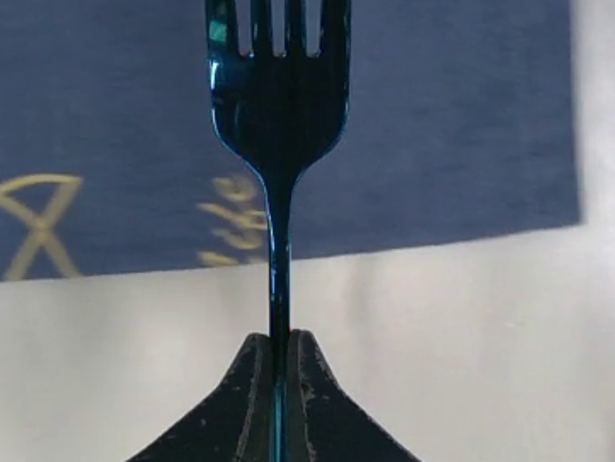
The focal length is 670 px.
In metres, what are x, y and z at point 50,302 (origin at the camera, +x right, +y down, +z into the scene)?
(-0.134, 0.037, 0.344)

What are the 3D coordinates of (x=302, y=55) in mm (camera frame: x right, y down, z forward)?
(-1, -37, 142)

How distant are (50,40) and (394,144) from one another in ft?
0.527

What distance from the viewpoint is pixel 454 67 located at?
27.0 cm

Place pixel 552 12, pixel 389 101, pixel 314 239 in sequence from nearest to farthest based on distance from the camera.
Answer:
1. pixel 552 12
2. pixel 389 101
3. pixel 314 239

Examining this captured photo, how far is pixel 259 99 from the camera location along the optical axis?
142mm

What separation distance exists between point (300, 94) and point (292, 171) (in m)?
0.016

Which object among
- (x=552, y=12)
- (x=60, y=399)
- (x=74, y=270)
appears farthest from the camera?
(x=60, y=399)

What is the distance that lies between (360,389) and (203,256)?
10.0cm

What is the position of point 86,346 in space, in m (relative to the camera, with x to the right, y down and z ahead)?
(-0.117, 0.061, 0.348)

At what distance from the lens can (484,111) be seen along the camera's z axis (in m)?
0.273

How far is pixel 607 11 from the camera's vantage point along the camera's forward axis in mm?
256

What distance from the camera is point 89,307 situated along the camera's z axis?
13.39 inches

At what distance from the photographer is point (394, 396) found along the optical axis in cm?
32.1

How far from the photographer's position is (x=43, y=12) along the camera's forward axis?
0.296 m

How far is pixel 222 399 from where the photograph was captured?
0.327 feet

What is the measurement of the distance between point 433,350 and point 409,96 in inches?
4.61

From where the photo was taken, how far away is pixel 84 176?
0.317 meters

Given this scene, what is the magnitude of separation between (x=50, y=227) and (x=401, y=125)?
178mm

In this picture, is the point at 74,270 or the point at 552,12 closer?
the point at 552,12

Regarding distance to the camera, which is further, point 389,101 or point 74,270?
point 74,270

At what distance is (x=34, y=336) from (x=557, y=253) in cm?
26.5
